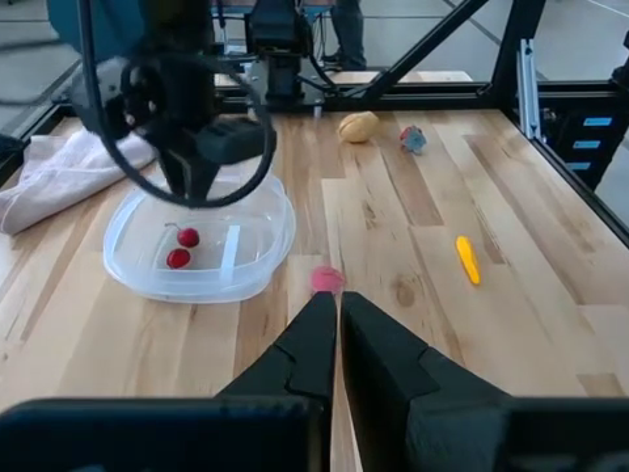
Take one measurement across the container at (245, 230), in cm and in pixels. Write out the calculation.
Physical size ≈ 18.9 cm
Edges: (104, 254), (294, 233)
Apparent size = √((294 - 104)² + (254 - 233)²) = 191 px
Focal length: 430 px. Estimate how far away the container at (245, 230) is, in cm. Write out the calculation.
Distance from the camera = focal length × physical size / apparent size = 430 × 18.9 / 191 = 42.5 cm
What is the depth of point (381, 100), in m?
0.703
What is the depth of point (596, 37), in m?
3.330
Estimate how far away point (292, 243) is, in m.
0.447
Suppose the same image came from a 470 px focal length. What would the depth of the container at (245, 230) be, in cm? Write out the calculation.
Distance from the camera = focal length × physical size / apparent size = 470 × 18.9 / 191 = 46.5 cm
